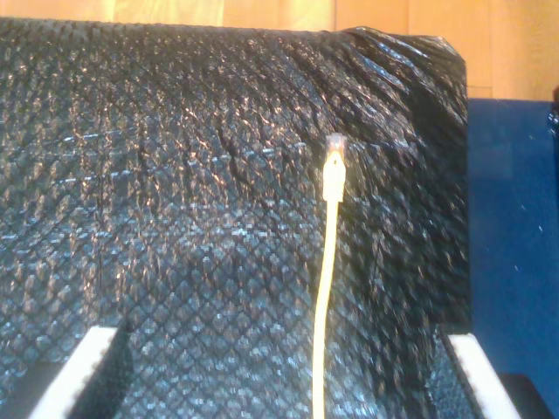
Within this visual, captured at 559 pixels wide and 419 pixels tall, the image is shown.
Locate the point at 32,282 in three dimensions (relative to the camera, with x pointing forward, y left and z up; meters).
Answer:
(0.294, 0.139, -0.041)

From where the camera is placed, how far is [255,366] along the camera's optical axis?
294mm

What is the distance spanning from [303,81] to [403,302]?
14.2 centimetres

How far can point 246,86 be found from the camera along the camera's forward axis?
0.32 m

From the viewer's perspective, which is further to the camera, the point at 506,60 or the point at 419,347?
the point at 506,60

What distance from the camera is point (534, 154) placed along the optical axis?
0.38 metres

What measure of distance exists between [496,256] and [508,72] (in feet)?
0.47

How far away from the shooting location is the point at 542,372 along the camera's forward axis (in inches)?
13.59

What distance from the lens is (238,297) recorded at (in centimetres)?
29.9

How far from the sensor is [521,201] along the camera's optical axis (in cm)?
36.8

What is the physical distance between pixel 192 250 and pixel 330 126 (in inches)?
4.27

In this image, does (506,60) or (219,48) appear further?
(506,60)

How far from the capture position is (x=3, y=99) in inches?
12.14

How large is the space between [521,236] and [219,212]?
0.677 feet

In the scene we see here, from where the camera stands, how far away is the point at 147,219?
0.30 m

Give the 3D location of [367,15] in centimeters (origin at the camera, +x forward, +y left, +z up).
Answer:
(43.3, -6.6, 15.5)

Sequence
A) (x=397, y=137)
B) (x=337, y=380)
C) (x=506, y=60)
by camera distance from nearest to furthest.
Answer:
(x=337, y=380) → (x=397, y=137) → (x=506, y=60)

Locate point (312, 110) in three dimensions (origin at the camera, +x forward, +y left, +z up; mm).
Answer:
(316, -16, 58)

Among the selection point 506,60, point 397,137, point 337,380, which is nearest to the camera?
point 337,380

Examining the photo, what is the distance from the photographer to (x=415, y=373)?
0.981 ft

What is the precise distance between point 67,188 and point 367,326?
7.31 inches

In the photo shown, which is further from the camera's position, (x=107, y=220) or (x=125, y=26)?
(x=125, y=26)

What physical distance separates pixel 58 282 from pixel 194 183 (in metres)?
0.09
